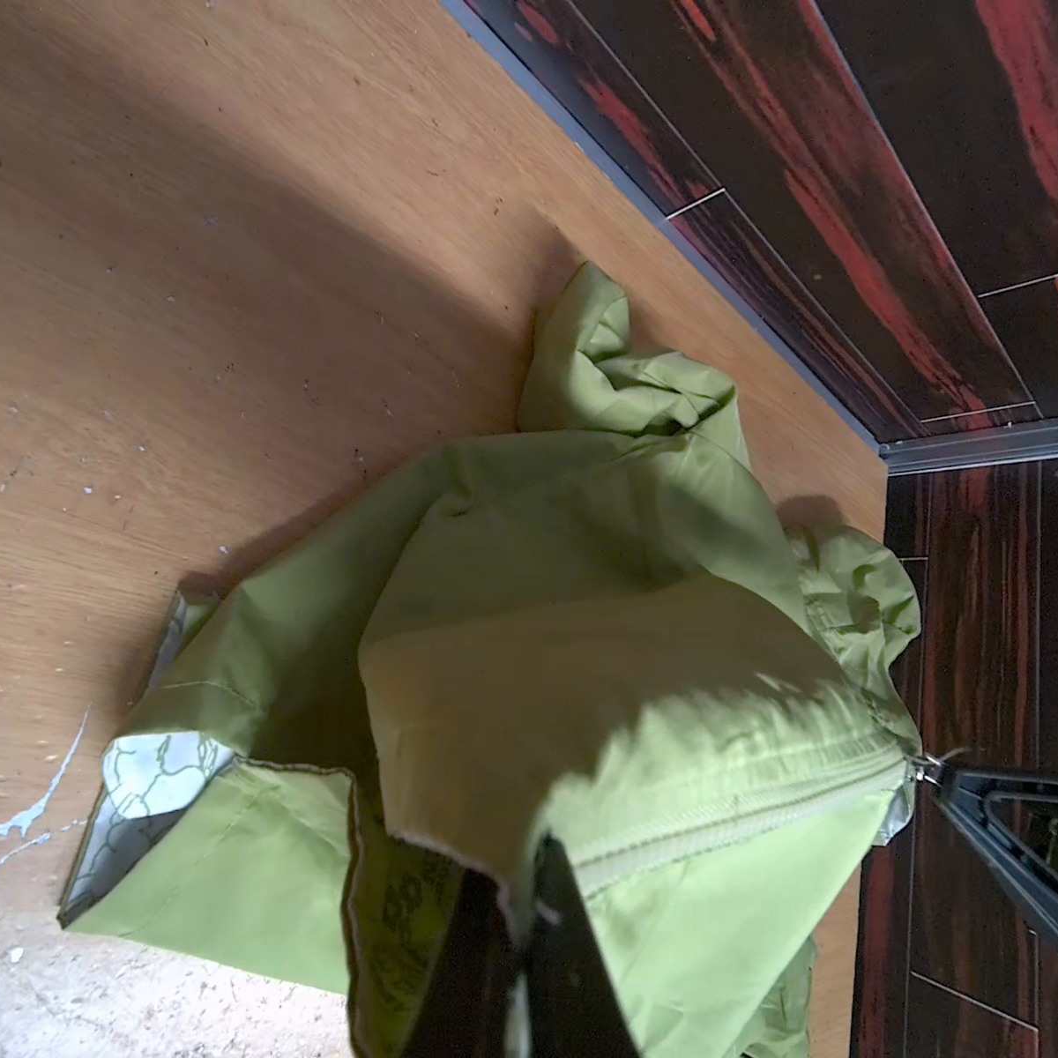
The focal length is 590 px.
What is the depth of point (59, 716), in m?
0.231
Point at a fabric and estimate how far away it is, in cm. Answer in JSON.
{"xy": [506, 570], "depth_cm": 30.7}
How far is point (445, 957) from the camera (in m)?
0.064
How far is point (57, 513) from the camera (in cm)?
23.4
